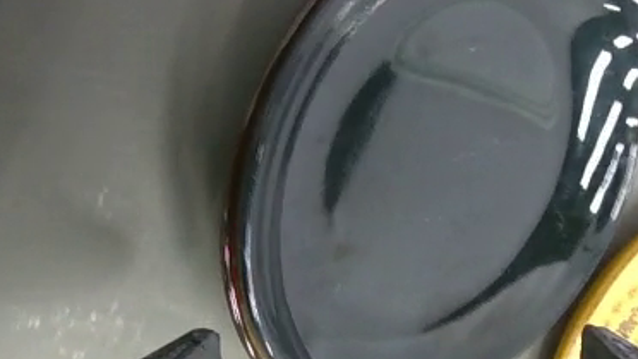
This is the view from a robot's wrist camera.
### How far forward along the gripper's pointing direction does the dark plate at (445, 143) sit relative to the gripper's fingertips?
approximately 6.9 cm

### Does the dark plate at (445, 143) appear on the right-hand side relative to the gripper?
yes

